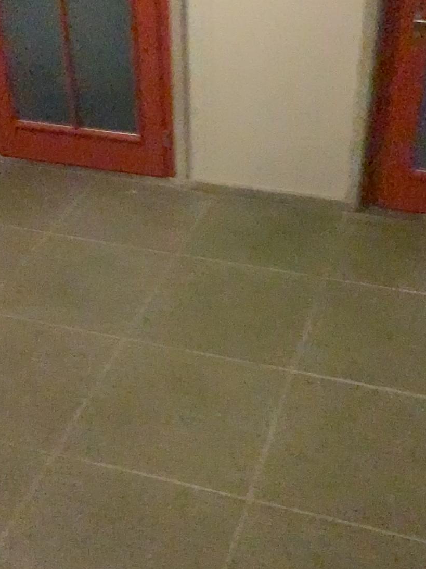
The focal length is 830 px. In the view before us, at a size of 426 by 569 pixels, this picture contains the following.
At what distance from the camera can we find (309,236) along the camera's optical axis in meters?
4.18

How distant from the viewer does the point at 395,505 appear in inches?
110

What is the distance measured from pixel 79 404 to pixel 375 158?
2.02 m

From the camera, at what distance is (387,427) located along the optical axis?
10.2ft

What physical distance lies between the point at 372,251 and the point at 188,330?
1065mm

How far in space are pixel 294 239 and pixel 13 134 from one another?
1.80 m

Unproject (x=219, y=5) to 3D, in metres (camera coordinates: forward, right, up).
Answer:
(3.96, 0.03, 1.33)

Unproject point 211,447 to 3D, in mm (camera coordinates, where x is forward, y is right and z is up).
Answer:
(3034, -4, -594)

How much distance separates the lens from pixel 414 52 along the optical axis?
12.7 feet

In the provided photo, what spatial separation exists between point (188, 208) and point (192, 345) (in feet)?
3.64

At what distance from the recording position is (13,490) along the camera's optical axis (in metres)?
2.89

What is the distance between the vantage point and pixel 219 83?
4.19 meters

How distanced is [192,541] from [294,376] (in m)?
0.87

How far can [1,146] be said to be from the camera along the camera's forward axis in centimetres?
480

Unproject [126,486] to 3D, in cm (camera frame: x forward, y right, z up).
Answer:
(289, -30, -70)

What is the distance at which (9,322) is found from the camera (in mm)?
3654

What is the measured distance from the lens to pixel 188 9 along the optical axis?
4016 millimetres
